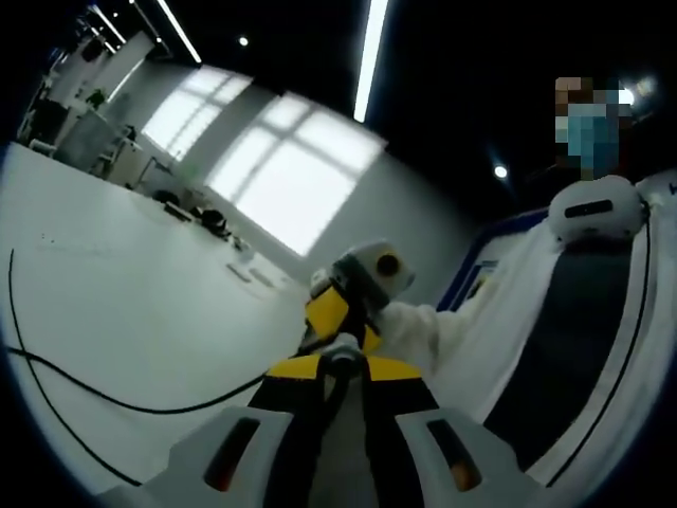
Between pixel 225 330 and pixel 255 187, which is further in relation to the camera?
pixel 255 187

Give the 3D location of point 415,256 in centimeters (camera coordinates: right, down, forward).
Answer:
(86.1, 1.3, 251.8)

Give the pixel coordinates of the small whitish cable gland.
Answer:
(341, 355)

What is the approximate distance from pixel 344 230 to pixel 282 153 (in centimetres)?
121.9

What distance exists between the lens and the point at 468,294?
1966mm

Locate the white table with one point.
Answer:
(117,297)

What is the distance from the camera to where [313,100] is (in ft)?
8.157

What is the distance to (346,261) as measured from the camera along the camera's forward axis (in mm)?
253

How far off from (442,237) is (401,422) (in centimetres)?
277.8

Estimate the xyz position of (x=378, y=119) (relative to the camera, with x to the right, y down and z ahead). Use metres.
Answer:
(0.459, -1.715, 2.409)

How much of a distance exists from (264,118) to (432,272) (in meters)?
2.937

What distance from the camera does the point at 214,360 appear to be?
40.0 cm

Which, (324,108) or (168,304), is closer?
(168,304)

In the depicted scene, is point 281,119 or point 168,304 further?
point 281,119

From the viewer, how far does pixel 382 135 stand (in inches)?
99.04

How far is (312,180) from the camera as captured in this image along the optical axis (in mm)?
2495

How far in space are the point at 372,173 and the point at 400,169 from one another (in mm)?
352

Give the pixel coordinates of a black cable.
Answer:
[156,411]

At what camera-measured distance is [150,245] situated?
58.7 centimetres

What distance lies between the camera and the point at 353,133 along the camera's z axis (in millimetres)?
2512
